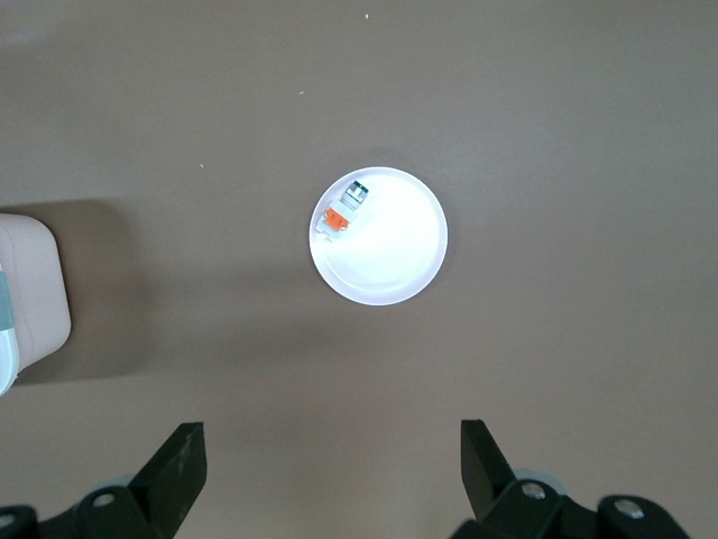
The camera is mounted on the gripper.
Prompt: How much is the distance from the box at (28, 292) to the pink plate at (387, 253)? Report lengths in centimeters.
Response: 45 cm

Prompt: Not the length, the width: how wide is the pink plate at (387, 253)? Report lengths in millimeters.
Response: 186 mm

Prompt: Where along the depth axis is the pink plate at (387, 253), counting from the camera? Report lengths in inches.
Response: 24 in

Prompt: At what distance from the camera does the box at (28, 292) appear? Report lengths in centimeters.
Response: 52 cm

